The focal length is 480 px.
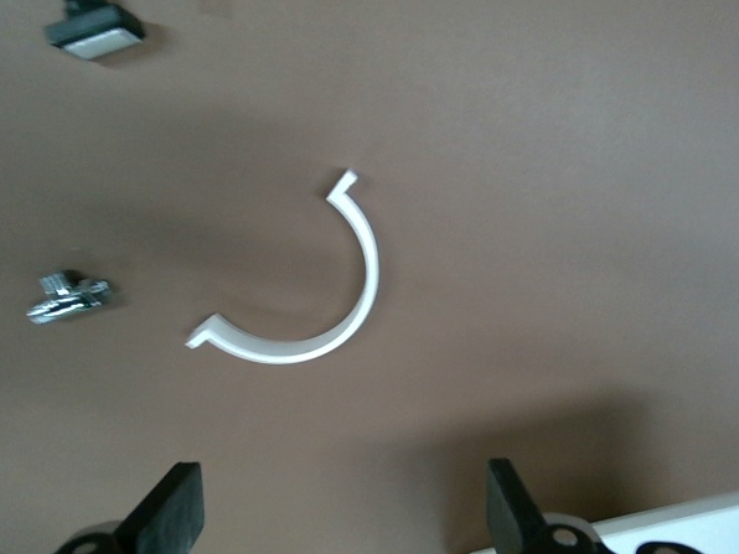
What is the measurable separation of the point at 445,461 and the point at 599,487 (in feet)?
0.545

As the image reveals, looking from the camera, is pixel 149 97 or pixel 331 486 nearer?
pixel 149 97

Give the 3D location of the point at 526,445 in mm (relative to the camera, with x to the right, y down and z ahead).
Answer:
(153, 165, 460)

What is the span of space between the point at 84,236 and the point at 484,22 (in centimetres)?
34.2

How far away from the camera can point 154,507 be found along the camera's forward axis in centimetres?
12.1

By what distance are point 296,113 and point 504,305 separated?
229 millimetres

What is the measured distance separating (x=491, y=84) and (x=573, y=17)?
70 mm

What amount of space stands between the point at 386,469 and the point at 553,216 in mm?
284

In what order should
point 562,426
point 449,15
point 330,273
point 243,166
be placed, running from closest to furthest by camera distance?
point 449,15 → point 243,166 → point 330,273 → point 562,426

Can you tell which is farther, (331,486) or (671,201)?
(331,486)

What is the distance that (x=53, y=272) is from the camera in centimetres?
39.1

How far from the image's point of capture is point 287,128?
35.9 cm

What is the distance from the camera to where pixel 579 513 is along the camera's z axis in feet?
1.615

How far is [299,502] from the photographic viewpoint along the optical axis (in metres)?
0.477

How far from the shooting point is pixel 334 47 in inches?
13.46

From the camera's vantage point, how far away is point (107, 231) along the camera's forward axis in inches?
15.03

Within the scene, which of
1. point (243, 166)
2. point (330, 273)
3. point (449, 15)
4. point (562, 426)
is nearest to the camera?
point (449, 15)

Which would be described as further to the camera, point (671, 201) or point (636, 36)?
point (671, 201)

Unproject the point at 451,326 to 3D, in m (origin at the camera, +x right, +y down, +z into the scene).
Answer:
(0.072, 0.043, 0.416)

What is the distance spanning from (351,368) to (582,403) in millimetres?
221

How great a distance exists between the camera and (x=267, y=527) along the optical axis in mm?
487

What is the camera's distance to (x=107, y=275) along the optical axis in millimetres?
394

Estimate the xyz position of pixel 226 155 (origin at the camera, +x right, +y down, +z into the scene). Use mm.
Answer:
(-107, -91, 364)
